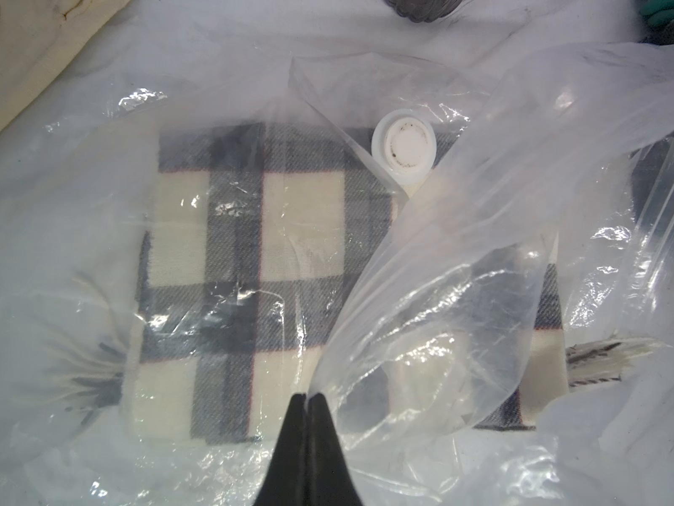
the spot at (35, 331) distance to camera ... 20.5 centimeters
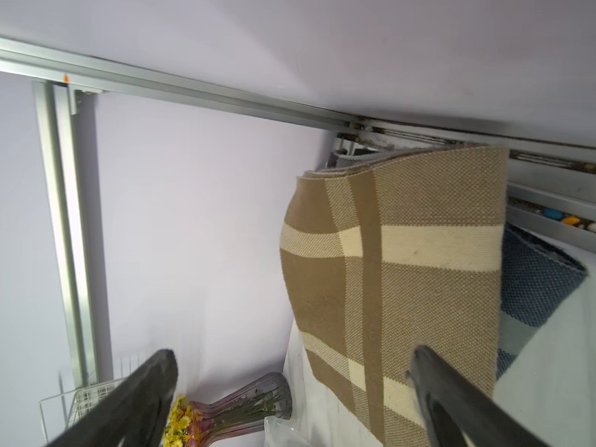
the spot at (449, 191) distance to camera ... 19.9 centimeters
